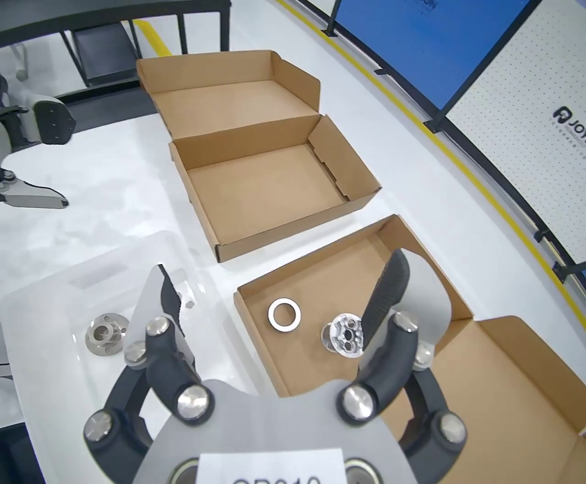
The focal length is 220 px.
Distance of the flange at (105, 334) from the lens? Round it.
=> 28 cm
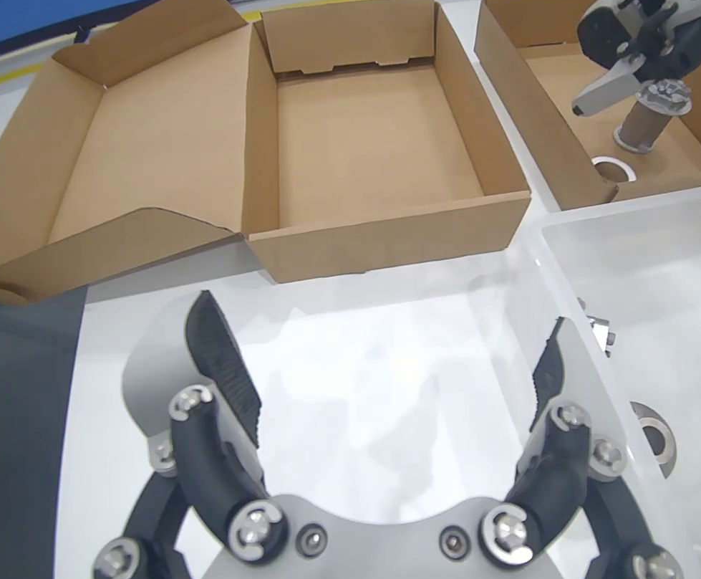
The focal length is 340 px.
Distance of pixel (162, 109) from the lens? Round it.
=> 35 cm
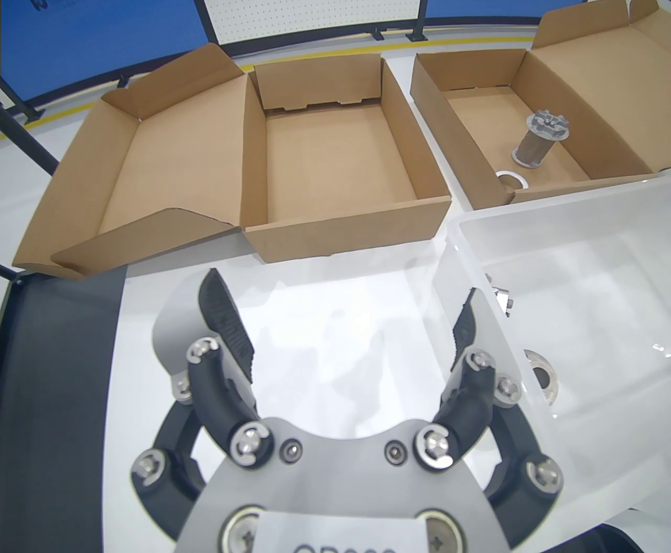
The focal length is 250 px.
Distance of the hub at (539, 138) from the lens? Round it.
=> 31 cm
